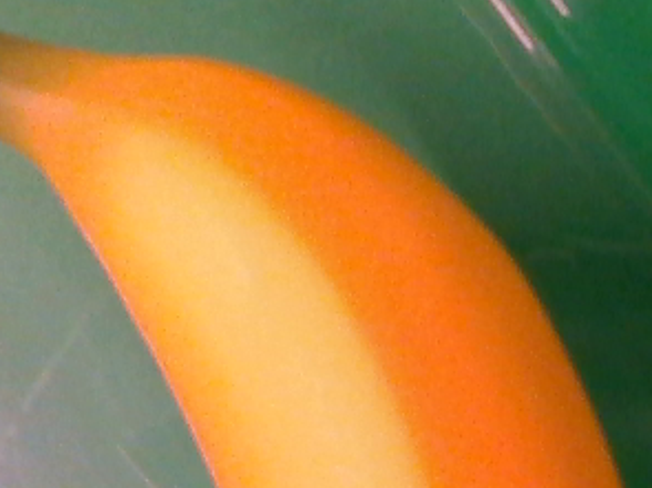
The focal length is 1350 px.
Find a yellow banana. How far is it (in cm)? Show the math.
Location: (376, 387)
Endpoints: (213, 472), (529, 289)
Size in the image = √((529 - 213)² + (472 - 289)²) = 365 px
Physical size ≈ 3.4 cm
Depth = focal length · physical size / size in the image = 1350 · 3.4 / 365 = 12.6 cm
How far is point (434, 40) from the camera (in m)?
0.189
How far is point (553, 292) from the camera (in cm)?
19.1
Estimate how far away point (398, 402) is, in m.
0.114
